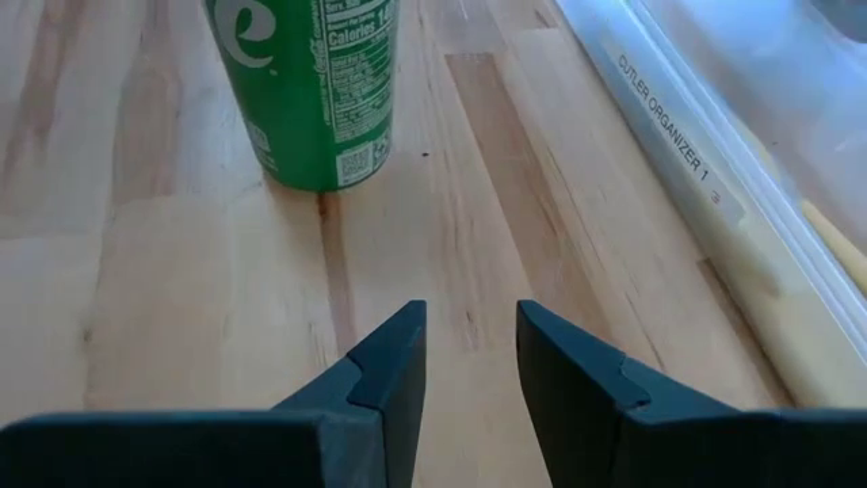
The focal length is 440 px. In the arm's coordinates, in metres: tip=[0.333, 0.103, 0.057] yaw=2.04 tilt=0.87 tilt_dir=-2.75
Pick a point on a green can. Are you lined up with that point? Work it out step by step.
Green can: pixel (305, 82)
Spot straight below the gripper: (442, 380)
Offset right in the image ≈ -0.053 m
Offset up in the image ≈ 0.081 m
Image right, in the arm's axes = (cos(yaw), sin(yaw)) = (cos(2.04), sin(2.04)) = (-0.452, 0.892)
Image up, in the arm's axes = (-sin(yaw), cos(yaw)) = (-0.892, -0.452)
Move = offset right × image right + offset up × image up = -0.053 × (-0.452, 0.892) + 0.081 × (-0.892, -0.452) = (-0.048, -0.084) m
Goal = tip + move = (0.333, 0.103) + (-0.048, -0.084) = (0.285, 0.019) m
Distance to move = √((-0.048)² + (-0.084)²) = 0.097 m
Lined up (within 0.02 m)? 0.097 ≥ 0.02, so no
